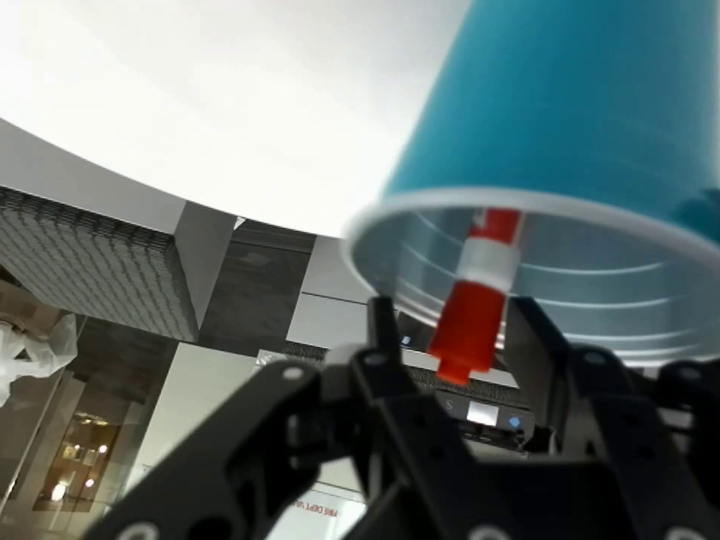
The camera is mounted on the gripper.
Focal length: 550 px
I'd like the distance from the camera to the cup at pixel <570, 113>. Answer in millimetres.
=> 104 mm
Which of the two, point <644, 34> or point <10, 71>, is further from the camera?
=> point <10, 71>
Could you figure out which of point <390, 406> and point <127, 288> is farther away?
=> point <127, 288>
If you stretched a string from the cup at pixel <570, 113> straight to point <415, 404>, how long would it be (millimetres)?
=> 62 mm
How far back from the lens is point <211, 22> (millimetres)?
=> 240 mm
Need depth of point <415, 404> from the camera. Answer in millimetres.
=> 102 mm
